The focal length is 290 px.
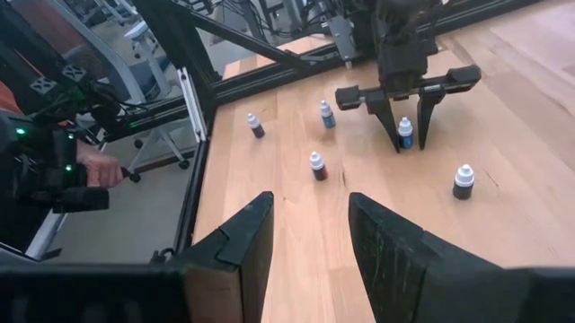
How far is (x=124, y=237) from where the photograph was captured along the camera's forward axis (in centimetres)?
172.3

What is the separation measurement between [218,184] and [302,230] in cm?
18.0

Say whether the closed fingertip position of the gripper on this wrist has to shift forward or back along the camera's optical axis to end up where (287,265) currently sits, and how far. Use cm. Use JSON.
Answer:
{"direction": "forward", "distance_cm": 23.9}

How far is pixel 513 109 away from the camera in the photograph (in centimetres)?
39.0

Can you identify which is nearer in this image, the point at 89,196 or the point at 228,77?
the point at 89,196

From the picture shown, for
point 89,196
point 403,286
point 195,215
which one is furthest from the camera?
point 195,215

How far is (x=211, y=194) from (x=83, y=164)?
184 millimetres

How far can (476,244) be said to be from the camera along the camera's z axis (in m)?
0.295

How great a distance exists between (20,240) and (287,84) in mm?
2246

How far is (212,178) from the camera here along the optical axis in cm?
49.9

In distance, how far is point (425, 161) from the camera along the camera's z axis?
38.2cm

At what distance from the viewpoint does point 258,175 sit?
46.8 centimetres

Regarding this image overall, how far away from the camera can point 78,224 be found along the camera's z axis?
6.421 feet

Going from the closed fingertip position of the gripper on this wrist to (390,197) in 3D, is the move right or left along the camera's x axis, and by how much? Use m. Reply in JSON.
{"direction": "right", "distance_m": 0.118}

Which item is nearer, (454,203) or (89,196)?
(454,203)

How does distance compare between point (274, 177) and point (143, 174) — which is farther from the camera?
point (143, 174)

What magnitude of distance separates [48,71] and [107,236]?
149.1 cm

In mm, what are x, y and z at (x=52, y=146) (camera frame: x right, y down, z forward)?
(-313, -19, 385)

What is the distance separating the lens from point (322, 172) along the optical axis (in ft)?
1.343

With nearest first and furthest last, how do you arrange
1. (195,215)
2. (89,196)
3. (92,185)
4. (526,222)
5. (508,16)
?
(526,222) < (89,196) < (92,185) < (195,215) < (508,16)

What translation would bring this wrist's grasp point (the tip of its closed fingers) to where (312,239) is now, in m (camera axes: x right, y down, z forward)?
(0.021, 0.078, 0.251)

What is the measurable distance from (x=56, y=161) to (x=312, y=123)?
37.7cm

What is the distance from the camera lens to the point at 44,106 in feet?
1.792

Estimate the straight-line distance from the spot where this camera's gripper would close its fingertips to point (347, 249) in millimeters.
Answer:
250

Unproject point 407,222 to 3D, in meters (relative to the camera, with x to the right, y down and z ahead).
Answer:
(0.033, 0.017, 0.079)

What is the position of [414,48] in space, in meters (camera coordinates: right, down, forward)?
(0.156, -0.138, 0.354)

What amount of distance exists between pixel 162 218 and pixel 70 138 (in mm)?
1438
